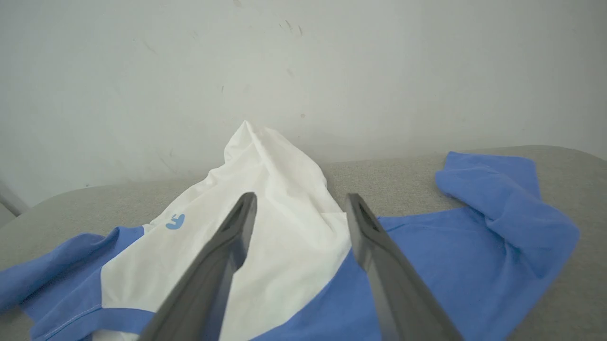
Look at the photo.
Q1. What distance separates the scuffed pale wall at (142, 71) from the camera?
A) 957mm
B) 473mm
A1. B

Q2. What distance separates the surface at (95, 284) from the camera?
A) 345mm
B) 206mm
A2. B

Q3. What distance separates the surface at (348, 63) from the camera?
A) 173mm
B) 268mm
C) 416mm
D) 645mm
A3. C

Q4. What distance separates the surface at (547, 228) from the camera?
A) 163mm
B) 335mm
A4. A

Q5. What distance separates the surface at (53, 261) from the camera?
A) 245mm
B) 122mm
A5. A

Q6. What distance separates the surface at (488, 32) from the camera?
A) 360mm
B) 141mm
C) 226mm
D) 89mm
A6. A

